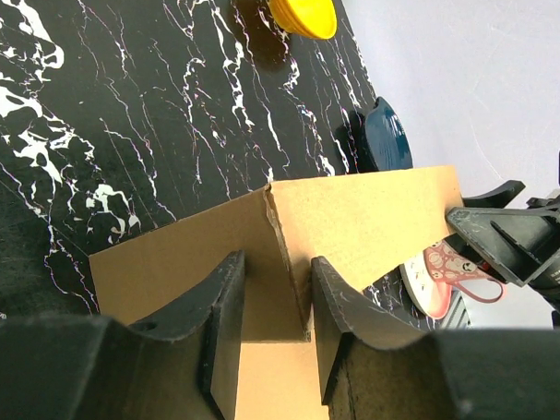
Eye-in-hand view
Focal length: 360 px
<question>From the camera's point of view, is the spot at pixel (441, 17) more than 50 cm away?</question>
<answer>yes</answer>
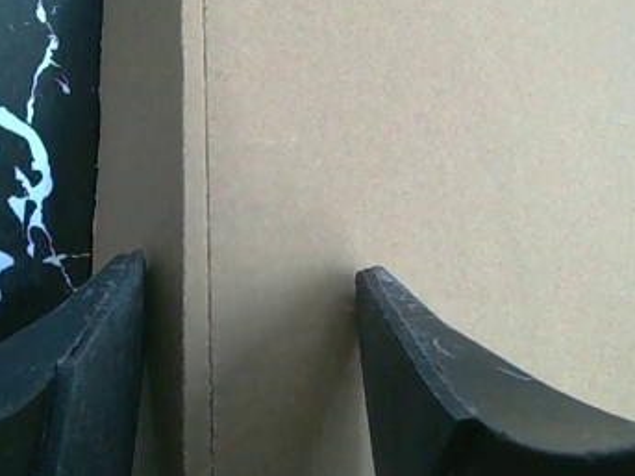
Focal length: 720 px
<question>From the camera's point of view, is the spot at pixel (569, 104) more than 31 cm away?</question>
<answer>no</answer>
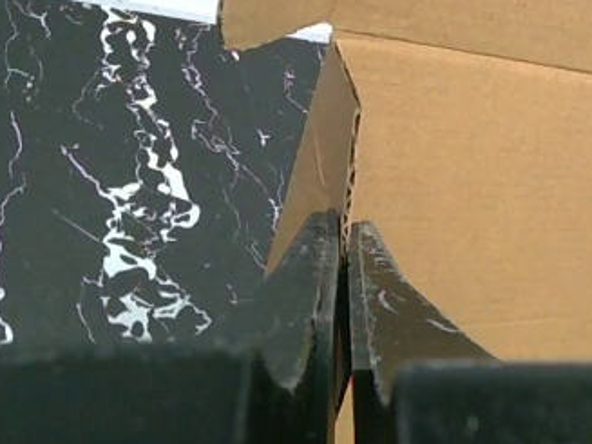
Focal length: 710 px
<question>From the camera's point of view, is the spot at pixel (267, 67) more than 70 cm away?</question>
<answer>no</answer>
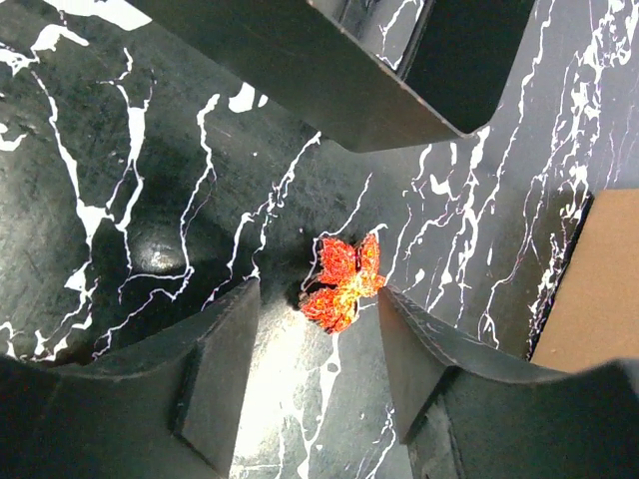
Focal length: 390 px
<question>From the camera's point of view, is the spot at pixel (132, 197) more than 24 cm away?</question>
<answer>no</answer>
